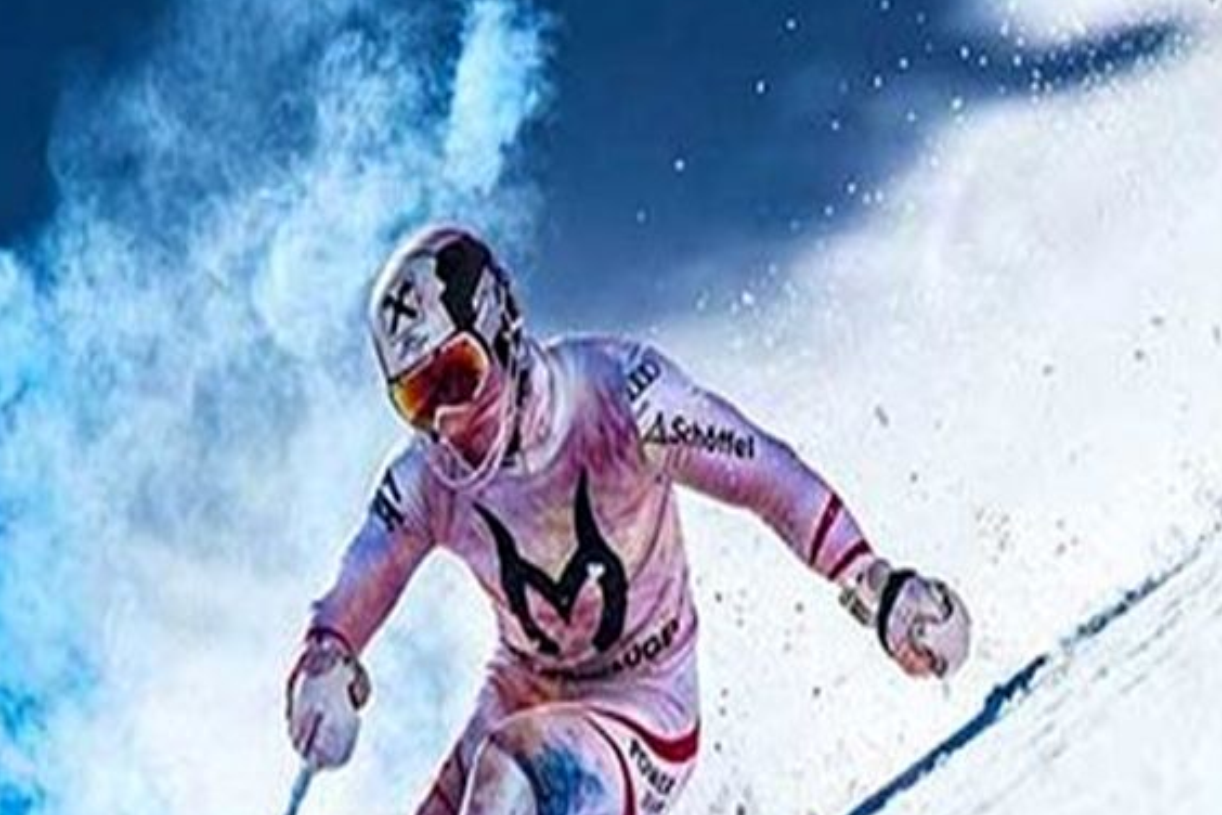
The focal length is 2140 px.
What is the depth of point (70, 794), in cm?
275.8
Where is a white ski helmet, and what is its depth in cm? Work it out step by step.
Position in the image: (451, 339)
Edge pixels: (427, 228), (479, 480)
Size in pixels = sqrt((479 - 427)^2 + (480 - 228)^2) = 257 px
Physical size ≈ 30.2 cm
Depth = focal length * physical size / size in pixels = 2140 * 30.2 / 257 = 251.5 cm
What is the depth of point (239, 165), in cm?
290.3
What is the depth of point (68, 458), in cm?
292.4
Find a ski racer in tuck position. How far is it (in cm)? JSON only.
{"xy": [562, 625], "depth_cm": 275.8}
